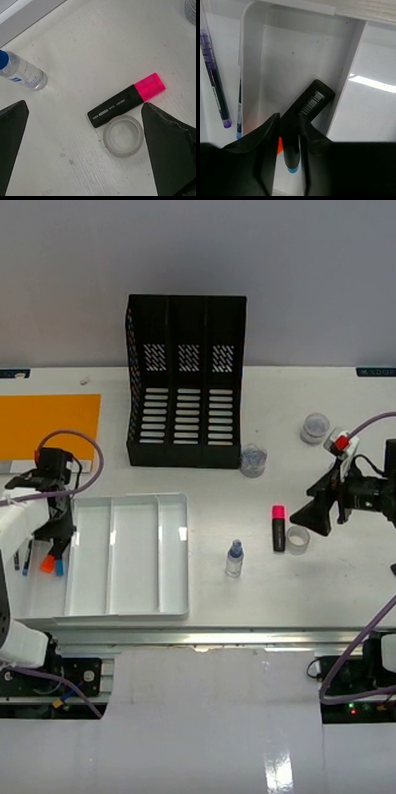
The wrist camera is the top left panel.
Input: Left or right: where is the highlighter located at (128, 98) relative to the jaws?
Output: right
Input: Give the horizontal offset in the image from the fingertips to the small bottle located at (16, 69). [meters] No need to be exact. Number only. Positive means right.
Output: -0.08
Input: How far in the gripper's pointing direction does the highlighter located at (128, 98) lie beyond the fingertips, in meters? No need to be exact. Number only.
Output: 0.08
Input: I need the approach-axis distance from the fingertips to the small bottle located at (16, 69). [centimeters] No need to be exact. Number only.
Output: 9
